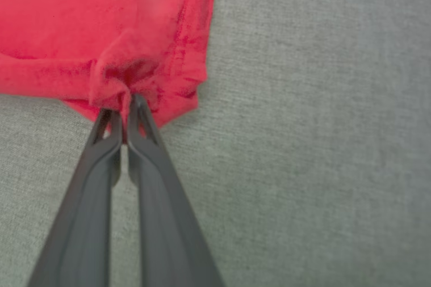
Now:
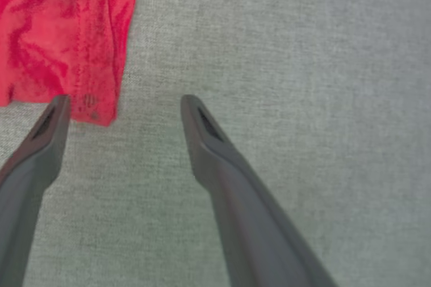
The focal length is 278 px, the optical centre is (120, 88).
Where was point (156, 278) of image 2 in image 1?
[224, 216]
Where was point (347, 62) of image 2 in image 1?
[421, 35]
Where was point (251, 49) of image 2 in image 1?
[322, 16]
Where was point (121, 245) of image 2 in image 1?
[191, 174]
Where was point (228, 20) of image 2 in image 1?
out of view
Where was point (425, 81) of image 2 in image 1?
out of view
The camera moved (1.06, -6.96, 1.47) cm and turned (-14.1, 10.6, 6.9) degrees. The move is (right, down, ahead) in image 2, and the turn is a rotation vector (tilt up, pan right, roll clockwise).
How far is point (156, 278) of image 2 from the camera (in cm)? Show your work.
In image 1: (224, 216)
Lens distortion: small
With the camera's turn undone = (224, 216) rotated by (14.1, -10.6, -6.9) degrees = (172, 127)
Disparity in y = 127 - 278 = -151 px
Pixels from centre = 127 - 88 = 39 px
Depth = (focal length · move down - pixels from centre · move ahead) / disparity = (278 · (-6.96) - 39 · 1.47) / (-151) = (-1934.88 - 57.33) / (-151) = -1992.21 / (-151) = 13.2 cm
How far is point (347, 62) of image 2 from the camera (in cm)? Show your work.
In image 1: (421, 35)
Lens distortion: too large to triangulate
Depth by eye ≈ 14.0 cm
